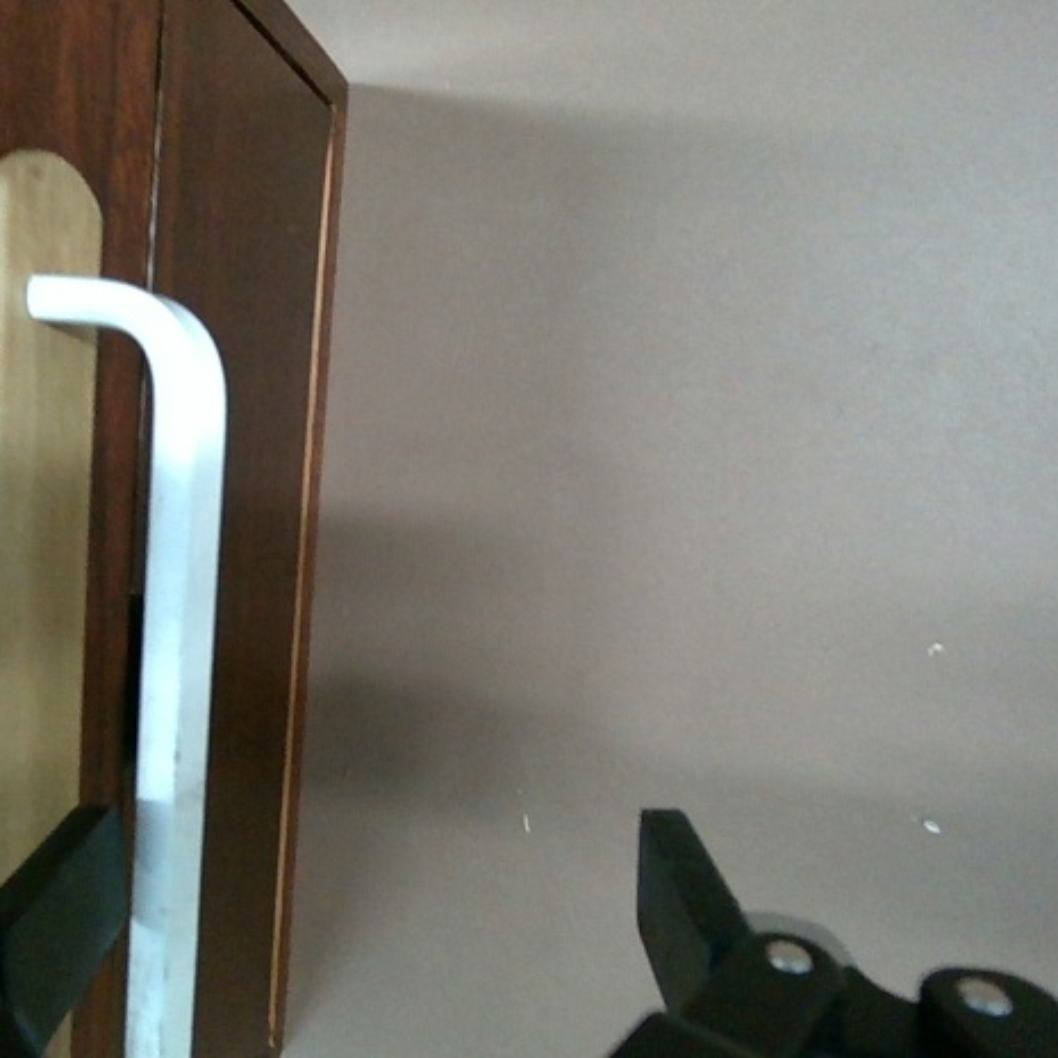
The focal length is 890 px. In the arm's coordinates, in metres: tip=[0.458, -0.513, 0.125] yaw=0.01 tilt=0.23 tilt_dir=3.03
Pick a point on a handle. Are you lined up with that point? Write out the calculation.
Handle: at (187, 433)
Going straight down, the gripper lands at: (493, 684)
Offset right in the picture ≈ -0.022 m
Offset up in the picture ≈ 0.078 m
Picture right, in the arm's axes = (cos(yaw), sin(yaw)) = (cos(0.01), sin(0.01)) = (1.000, 0.010)
Picture up, in the arm's axes = (-sin(yaw), cos(yaw)) = (-0.010, 1.000)
Move = offset right × picture right + offset up × picture up = -0.022 × (1.000, 0.010) + 0.078 × (-0.010, 1.000) = (-0.023, 0.078) m
Goal = tip + move = (0.458, -0.513) + (-0.023, 0.078) = (0.435, -0.435) m
Distance to move = √((-0.023)² + 0.078²) = 0.081 m
Lined up (within 0.02 m)? 0.081 ≥ 0.02, so no
